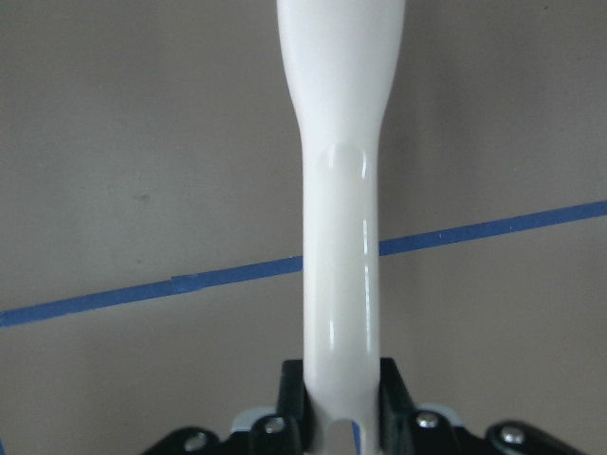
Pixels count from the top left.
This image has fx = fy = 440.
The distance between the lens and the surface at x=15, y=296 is 10.5 inches.
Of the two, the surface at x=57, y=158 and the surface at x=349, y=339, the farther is the surface at x=57, y=158.
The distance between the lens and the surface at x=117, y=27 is 9.6 inches.
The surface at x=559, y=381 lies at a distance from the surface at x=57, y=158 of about 14.0 inches.
